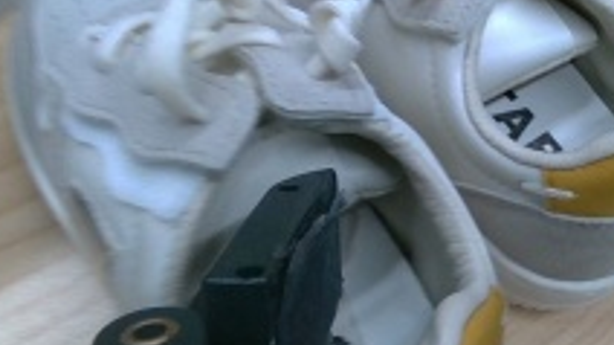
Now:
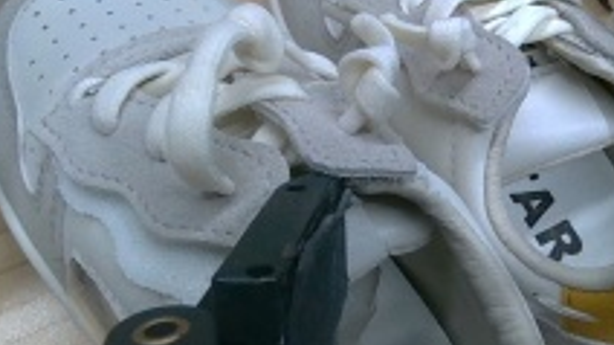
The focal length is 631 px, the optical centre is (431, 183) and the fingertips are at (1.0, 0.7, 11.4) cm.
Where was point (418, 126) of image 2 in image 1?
[397, 49]
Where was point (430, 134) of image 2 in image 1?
[408, 55]
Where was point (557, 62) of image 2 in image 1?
out of view
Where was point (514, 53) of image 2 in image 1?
out of view
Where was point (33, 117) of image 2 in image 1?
[49, 61]
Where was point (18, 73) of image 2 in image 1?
[43, 28]
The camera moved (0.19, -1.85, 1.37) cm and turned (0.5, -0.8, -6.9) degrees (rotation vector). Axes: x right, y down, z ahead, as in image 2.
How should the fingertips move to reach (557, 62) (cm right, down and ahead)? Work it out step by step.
Same point in image 1: out of view, so can't triangulate
Depth ≈ 14.3 cm
Right of the camera = (x − centre x) × depth ÷ focal length = (557 − 431) × 14.3 ÷ 631 = 2.9 cm
Down from the camera = (y − centre y) × depth ÷ focal length = (62 − 183) × 14.3 ÷ 631 = -2.7 cm
From the fingertips = (right, down, depth) − fingertips = (2.9, -2.7, 14.3) − (1.0, 0.7, 11.4) = (1.9, -3.4, 2.9) cm
Between the fingers? no
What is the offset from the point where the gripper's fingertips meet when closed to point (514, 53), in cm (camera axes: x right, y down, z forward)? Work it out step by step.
Same point in image 1: out of view, so can't triangulate
Depth ≈ 10.8 cm
Right of the camera = (x − centre x) × depth ÷ focal length = (514 − 431) × 10.8 ÷ 631 = 1.4 cm
Down from the camera = (y − centre y) × depth ÷ focal length = (53 − 183) × 10.8 ÷ 631 = -2.2 cm
From the fingertips = (right, down, depth) − fingertips = (1.4, -2.2, 10.8) − (1.0, 0.7, 11.4) = (0.4, -2.9, -0.6) cm
Between the fingers? no
